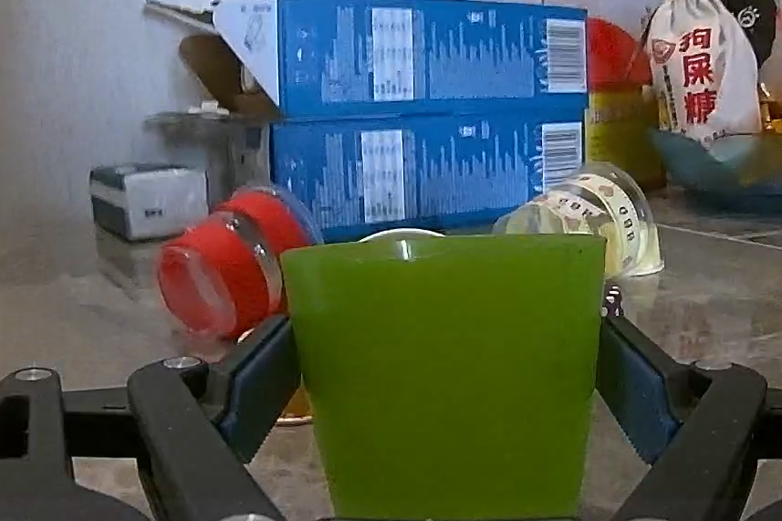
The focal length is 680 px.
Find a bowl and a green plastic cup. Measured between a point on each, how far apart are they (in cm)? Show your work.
Bowl: pixel (764, 158), depth ≈ 53.8 cm
Green plastic cup: pixel (447, 378), depth ≈ 12.3 cm
Gap across the image ≈ 27.6 cm
Depth gap = 53.8 − 12.3 = 41.5 cm
Distance = √(gap across the image² + depth gap²) = √(27.6² + 41.5²) = 49.8 cm
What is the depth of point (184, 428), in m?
0.080
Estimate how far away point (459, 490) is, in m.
0.126
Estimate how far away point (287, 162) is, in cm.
53.3
